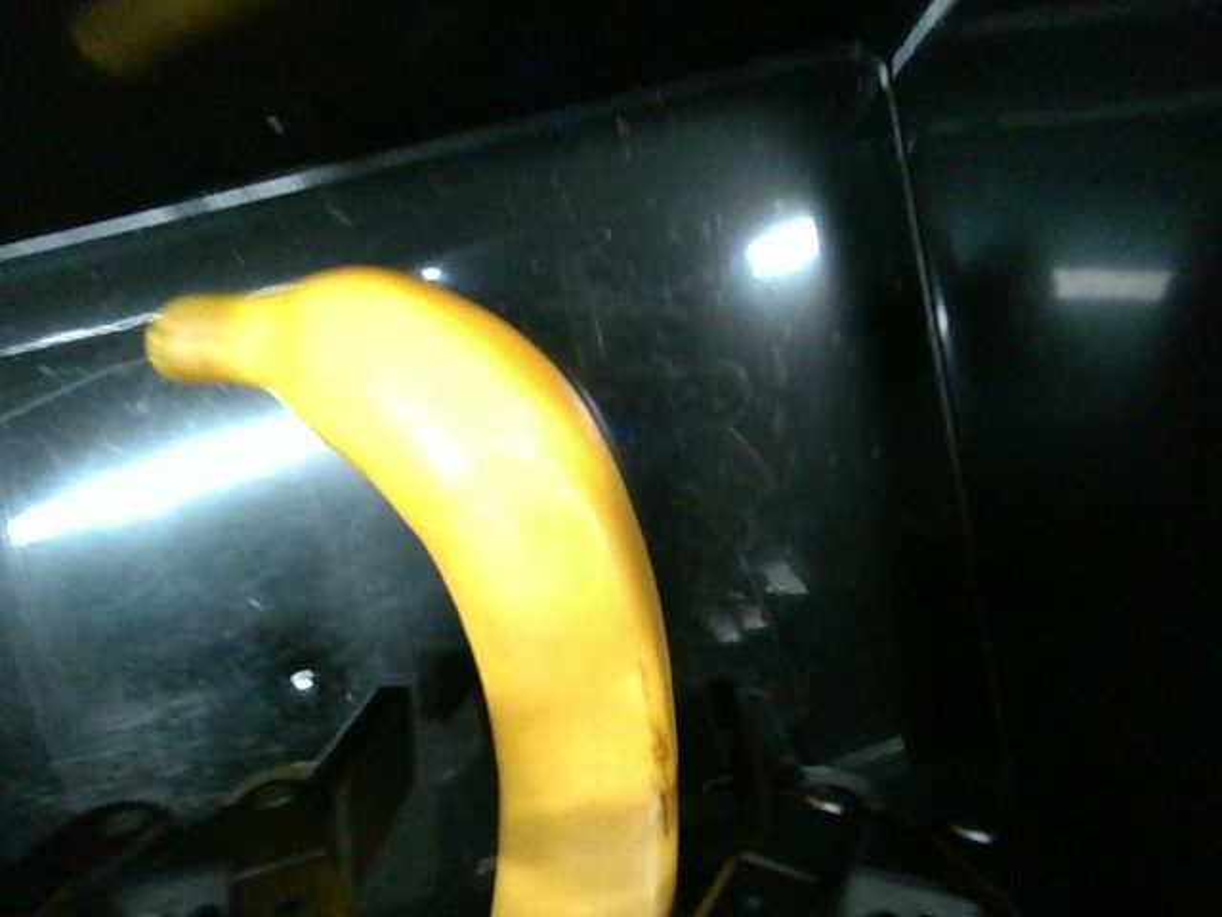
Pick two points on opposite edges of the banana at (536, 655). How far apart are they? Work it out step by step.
True size: about 12.2 cm
Edges: (305, 281), (673, 875)
Apparent size = sqrt((673 - 305)^2 + (875 - 281)^2) = 699 px
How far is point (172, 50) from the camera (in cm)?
10.9
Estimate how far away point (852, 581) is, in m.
0.159
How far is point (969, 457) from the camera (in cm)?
15.3
